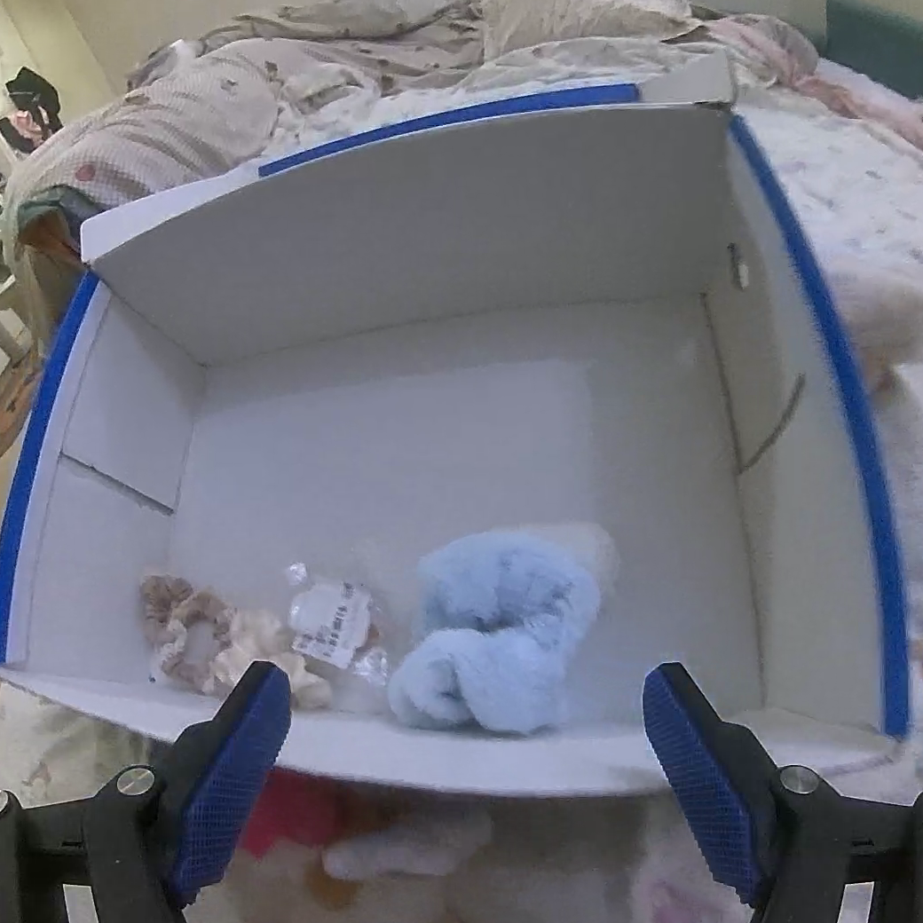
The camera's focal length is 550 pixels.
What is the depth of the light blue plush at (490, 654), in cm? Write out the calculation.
True size: about 7.0 cm
Edge pixels: (473, 722), (523, 534)
Size in pixels = sqrt((523 - 473)^2 + (722 - 534)^2) = 195 px
Distance = focal length * true size / size in pixels = 550 * 7.0 / 195 = 19.7 cm
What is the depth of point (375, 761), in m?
0.137
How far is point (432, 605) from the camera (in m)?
0.203
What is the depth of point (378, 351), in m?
0.299
